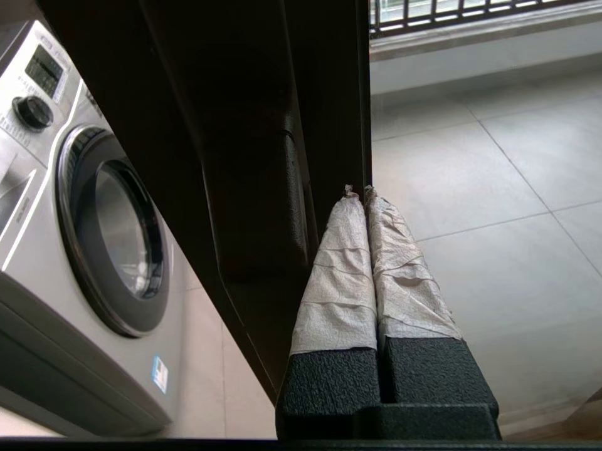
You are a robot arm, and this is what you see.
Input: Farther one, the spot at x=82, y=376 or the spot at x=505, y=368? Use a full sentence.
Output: Between the spot at x=82, y=376 and the spot at x=505, y=368, the more distant from the lens is the spot at x=505, y=368.
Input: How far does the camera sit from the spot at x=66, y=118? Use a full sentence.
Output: The spot at x=66, y=118 sits 79.3 centimetres from the camera.
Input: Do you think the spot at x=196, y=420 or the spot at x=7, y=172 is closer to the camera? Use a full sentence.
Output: Between the spot at x=196, y=420 and the spot at x=7, y=172, the one that comes first in depth is the spot at x=7, y=172.
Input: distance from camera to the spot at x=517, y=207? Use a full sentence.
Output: In camera coordinates, the spot at x=517, y=207 has a depth of 147.9 centimetres.
